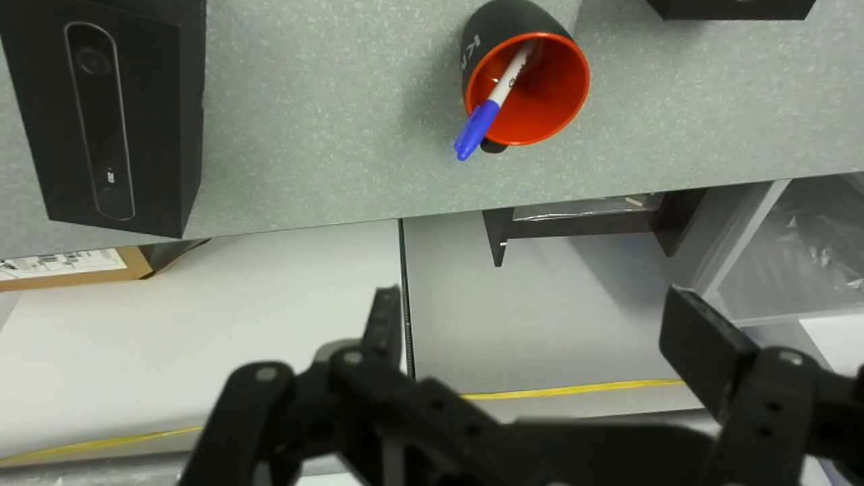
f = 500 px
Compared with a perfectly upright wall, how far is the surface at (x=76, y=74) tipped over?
89 degrees

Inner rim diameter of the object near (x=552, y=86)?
8.4cm

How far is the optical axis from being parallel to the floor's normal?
49 degrees

